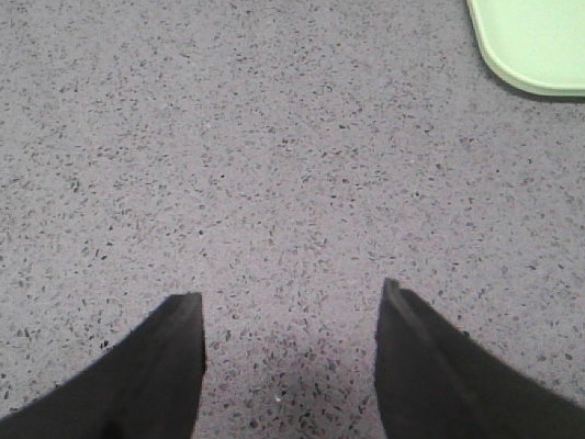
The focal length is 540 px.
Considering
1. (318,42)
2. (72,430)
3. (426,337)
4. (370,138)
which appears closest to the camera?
(72,430)

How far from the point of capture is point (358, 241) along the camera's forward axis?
24.6 centimetres

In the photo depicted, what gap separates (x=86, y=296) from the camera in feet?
0.75

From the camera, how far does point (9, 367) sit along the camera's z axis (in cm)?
21.4

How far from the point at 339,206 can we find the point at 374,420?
0.09 m

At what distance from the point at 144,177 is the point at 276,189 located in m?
0.06

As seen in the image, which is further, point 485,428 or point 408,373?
point 408,373

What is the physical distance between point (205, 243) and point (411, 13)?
193 mm

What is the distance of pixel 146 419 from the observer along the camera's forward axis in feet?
0.26

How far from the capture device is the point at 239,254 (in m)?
0.24

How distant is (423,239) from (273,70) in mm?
125

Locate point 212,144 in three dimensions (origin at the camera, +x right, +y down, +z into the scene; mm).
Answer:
(-40, -38, 269)

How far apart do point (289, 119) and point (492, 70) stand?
0.398ft

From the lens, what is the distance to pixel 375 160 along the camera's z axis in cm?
26.8

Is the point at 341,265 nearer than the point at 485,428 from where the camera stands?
No

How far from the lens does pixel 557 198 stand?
263 mm

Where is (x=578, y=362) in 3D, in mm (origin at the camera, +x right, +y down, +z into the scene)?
(117, 58, 224)

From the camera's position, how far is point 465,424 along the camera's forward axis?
0.248 ft

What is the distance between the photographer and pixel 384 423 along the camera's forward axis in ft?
0.37

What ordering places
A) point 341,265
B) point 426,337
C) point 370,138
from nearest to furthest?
point 426,337, point 341,265, point 370,138

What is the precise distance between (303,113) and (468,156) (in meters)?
0.09

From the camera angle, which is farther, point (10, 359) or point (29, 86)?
point (29, 86)

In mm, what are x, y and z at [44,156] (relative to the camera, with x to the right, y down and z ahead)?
(-121, -31, 263)
